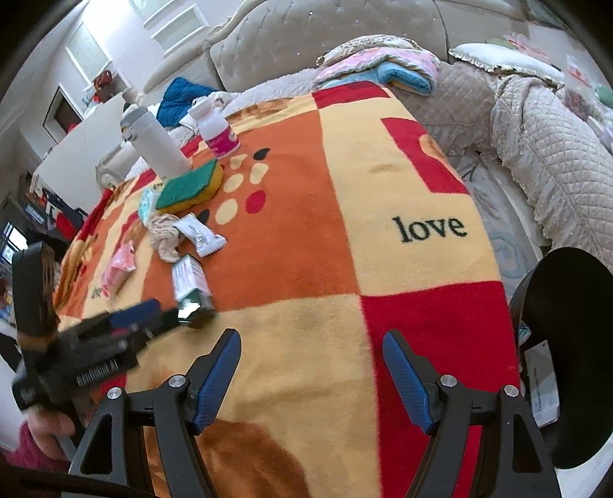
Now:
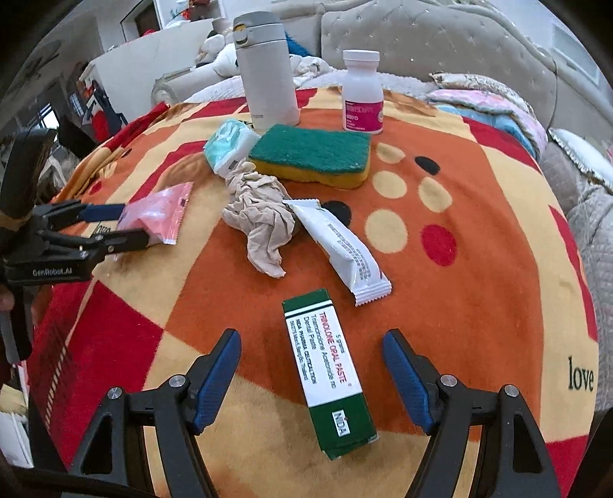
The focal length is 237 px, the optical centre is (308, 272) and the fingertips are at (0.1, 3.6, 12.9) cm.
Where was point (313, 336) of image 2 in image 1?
[180, 274]
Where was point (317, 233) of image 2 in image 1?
[184, 232]
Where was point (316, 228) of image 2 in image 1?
[184, 230]
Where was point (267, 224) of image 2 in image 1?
[165, 238]
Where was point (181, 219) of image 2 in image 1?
[134, 258]
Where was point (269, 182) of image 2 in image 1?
[166, 218]
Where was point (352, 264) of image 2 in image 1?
[196, 239]
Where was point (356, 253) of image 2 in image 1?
[198, 233]
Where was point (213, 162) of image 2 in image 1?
[143, 220]
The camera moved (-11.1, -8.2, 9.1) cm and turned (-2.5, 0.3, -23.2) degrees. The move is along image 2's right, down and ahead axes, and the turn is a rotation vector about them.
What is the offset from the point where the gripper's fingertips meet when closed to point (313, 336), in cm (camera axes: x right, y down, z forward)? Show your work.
Same point in image 1: (180, 274)
Lens distortion: too large to triangulate
Depth ≈ 10.1 cm
Right of the camera = (x − centre x) × depth / focal length = (313 − 308) × 10.1 / 237 = 0.2 cm
Down from the camera = (y − centre y) × depth / focal length = (336 − 272) × 10.1 / 237 = 2.7 cm
From the fingertips = (right, down, depth) − fingertips = (0.2, 2.7, 10.1) − (0.1, 3.6, 12.9) = (0.1, -0.9, -2.8) cm
Would closing now pinch that exact spot? maybe
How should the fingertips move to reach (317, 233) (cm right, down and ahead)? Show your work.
Same point in image 1: (184, 232)
Lens distortion: too large to triangulate
Depth ≈ 13.7 cm
Right of the camera = (x − centre x) × depth / focal length = (317 − 308) × 13.7 / 237 = 0.5 cm
Down from the camera = (y − centre y) × depth / focal length = (233 − 272) × 13.7 / 237 = -2.3 cm
From the fingertips = (right, down, depth) − fingertips = (0.5, -2.3, 13.7) − (0.1, 3.6, 12.9) = (0.4, -5.9, 0.8) cm
Would closing now pinch that exact spot? no
